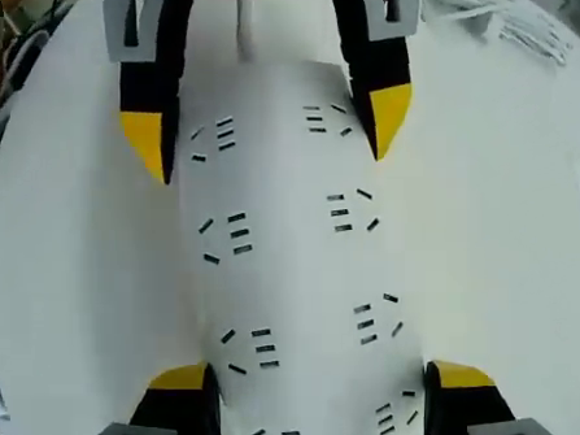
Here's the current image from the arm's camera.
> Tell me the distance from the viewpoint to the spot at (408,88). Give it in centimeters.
9.9
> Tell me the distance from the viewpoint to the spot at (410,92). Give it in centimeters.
10.1
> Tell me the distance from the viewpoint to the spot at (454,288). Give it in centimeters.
12.7
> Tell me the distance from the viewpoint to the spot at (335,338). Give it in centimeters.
9.0
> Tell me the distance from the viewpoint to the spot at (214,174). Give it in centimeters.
11.0
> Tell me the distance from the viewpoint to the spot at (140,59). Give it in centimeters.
7.9
